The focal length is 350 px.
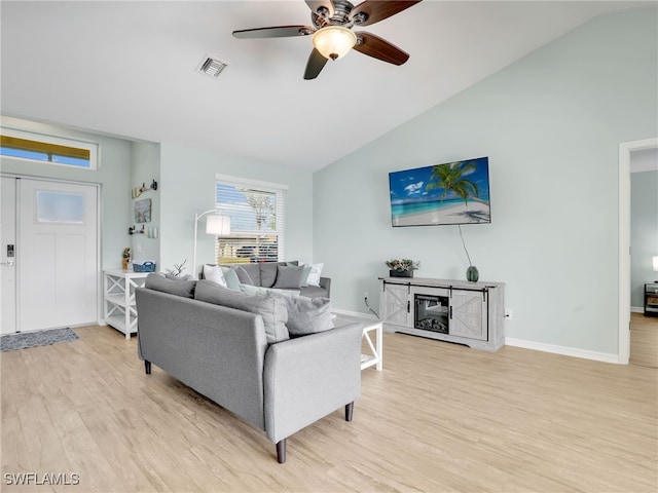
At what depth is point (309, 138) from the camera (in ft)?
16.3

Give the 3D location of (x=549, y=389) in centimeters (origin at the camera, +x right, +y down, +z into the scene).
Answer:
(179, 116, 281)

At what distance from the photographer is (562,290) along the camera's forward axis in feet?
12.2

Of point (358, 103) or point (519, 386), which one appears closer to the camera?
point (519, 386)

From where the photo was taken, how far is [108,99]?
3.48m

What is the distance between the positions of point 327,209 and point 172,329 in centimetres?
381

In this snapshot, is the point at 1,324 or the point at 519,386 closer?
the point at 519,386

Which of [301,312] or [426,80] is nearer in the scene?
[301,312]

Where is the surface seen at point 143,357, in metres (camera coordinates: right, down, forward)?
(-1.66, 1.00, 3.10)

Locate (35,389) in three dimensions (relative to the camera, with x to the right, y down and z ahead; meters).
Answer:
(-2.35, 1.15, 2.77)

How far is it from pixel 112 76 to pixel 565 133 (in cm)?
457

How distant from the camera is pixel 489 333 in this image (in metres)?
3.78

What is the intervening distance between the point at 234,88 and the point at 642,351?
17.1 ft

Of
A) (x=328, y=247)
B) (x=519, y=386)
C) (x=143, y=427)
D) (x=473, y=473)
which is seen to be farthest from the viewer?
(x=328, y=247)

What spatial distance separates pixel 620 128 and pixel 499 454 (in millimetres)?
3343

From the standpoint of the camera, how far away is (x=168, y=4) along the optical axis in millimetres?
2611

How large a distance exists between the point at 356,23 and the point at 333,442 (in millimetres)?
2597

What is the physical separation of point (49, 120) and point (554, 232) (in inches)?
216

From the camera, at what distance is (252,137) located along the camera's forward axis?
4.67 m

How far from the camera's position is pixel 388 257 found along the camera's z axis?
17.0ft

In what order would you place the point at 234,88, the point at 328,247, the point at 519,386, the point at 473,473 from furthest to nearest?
the point at 328,247, the point at 234,88, the point at 519,386, the point at 473,473

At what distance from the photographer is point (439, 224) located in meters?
4.41

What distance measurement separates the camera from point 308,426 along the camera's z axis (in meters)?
2.25
